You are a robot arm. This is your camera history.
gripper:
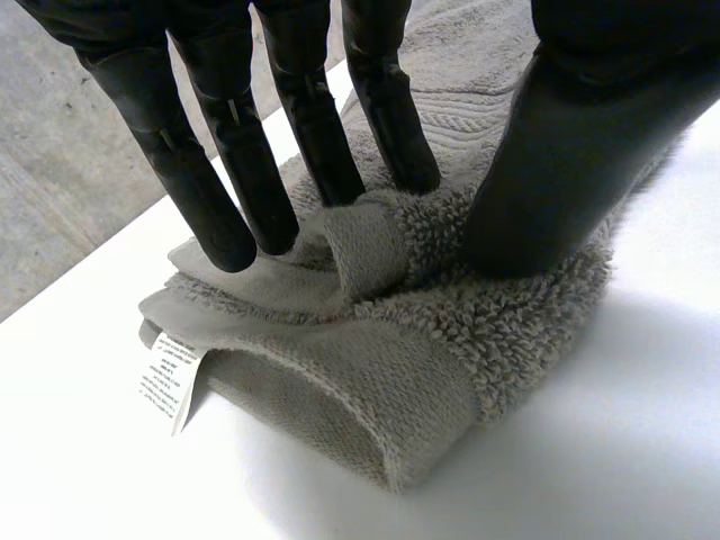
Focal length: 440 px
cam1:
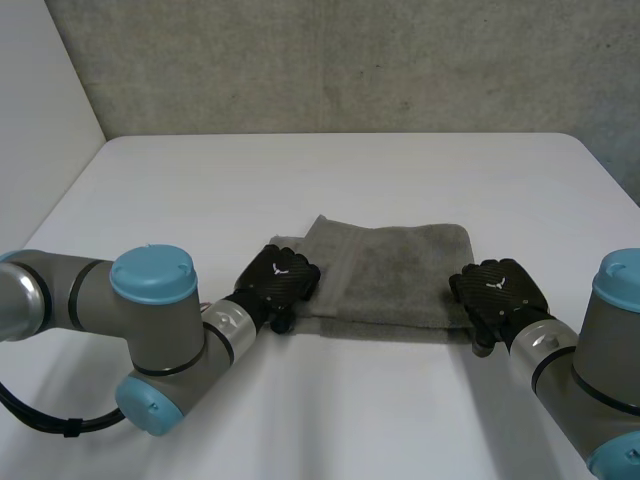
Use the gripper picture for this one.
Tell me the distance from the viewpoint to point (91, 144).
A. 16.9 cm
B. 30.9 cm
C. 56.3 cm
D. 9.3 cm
C. 56.3 cm
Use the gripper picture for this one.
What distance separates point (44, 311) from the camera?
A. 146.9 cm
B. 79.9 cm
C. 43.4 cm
C. 43.4 cm
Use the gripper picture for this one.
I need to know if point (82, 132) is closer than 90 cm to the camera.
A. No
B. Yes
B. Yes
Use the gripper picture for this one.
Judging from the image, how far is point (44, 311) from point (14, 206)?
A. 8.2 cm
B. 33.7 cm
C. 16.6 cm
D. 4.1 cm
C. 16.6 cm
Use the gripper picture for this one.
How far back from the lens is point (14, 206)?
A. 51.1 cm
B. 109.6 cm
A. 51.1 cm
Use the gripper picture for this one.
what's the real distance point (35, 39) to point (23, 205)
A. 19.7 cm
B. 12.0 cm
A. 19.7 cm
